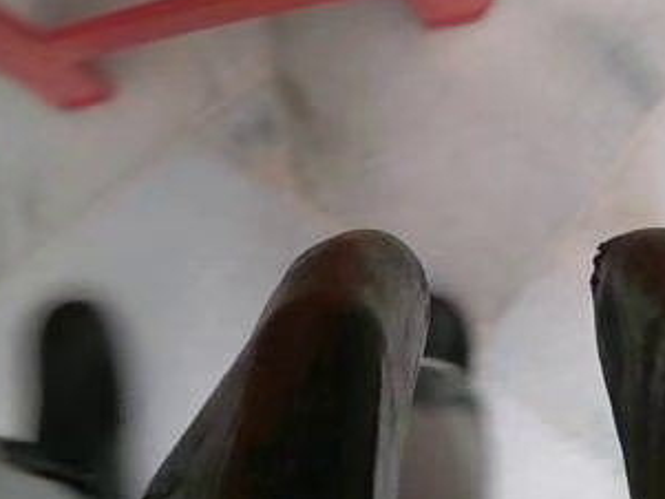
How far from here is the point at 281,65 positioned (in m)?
0.638

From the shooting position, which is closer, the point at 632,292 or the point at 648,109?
the point at 632,292

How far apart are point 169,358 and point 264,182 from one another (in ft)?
0.477

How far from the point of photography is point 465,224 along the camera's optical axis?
623 mm

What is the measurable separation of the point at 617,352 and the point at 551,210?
1.771ft

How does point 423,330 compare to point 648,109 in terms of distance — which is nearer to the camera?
point 423,330

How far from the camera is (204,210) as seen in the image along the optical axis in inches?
25.75

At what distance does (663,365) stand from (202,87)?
0.604 m

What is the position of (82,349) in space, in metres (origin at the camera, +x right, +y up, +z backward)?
(-0.150, -0.059, -0.563)

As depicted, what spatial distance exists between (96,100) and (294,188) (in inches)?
6.09

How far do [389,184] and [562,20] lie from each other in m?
0.170

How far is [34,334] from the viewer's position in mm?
571

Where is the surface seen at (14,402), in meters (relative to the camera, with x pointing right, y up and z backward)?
(-0.230, -0.110, -0.687)

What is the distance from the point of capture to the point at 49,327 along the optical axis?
570mm

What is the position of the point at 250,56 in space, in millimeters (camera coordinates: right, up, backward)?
(-59, 140, -642)

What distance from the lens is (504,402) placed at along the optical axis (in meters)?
0.623

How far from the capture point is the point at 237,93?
2.116 feet

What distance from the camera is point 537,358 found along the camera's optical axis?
61.8 centimetres

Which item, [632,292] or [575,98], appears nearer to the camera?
[632,292]

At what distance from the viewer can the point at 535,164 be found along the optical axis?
0.613m

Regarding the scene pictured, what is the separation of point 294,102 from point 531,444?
0.298 metres
